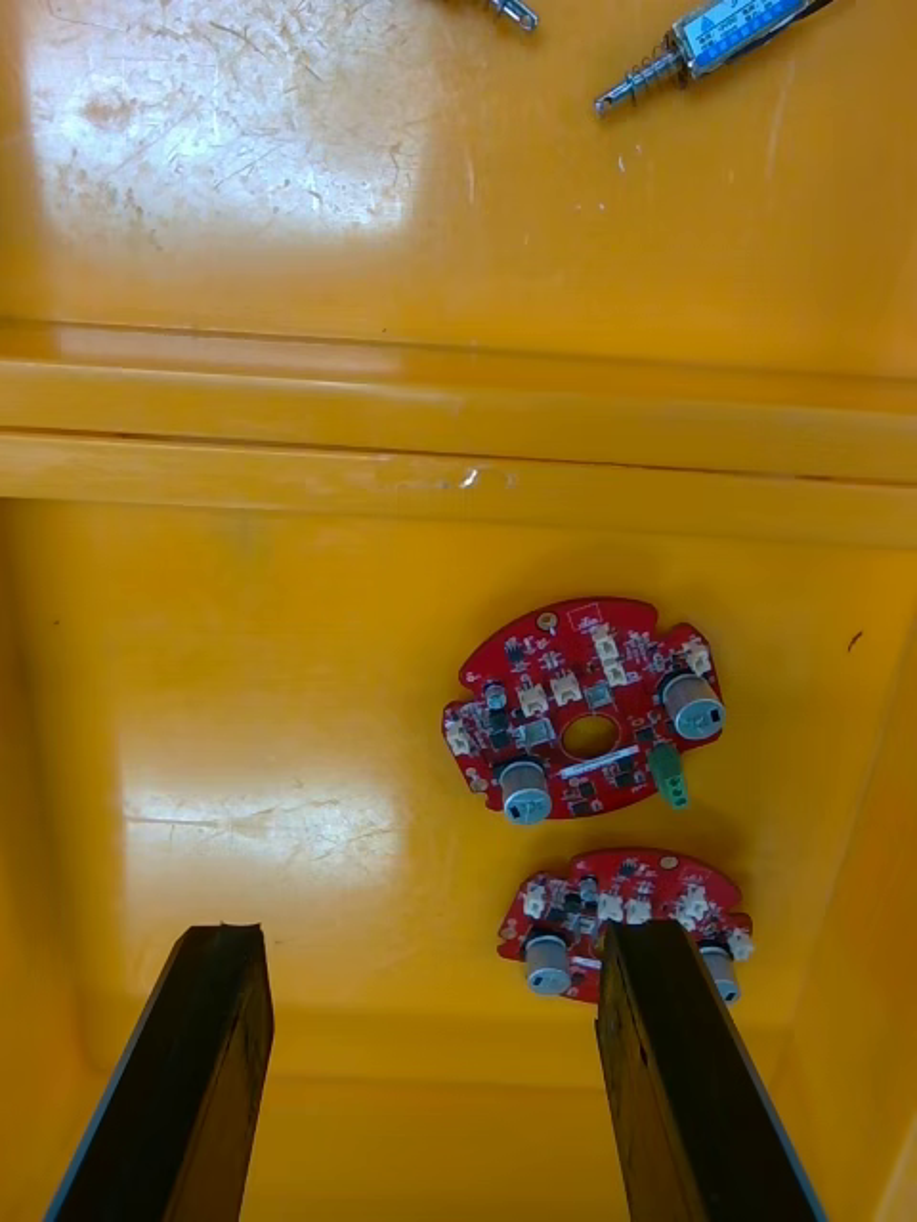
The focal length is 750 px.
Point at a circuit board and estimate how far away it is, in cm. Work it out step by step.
Pixel: (535, 684)
Edge pixels: (447, 741), (716, 674)
Size in pixels = sqrt((716 - 447)^2 + (741 - 674)^2) = 277 px
True size ≈ 9.1 cm
Depth = focal length * true size / size in pixels = 750 * 9.1 / 277 = 24.6 cm
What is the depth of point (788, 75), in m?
0.195
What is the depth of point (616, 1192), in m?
0.301
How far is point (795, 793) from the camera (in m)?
0.271
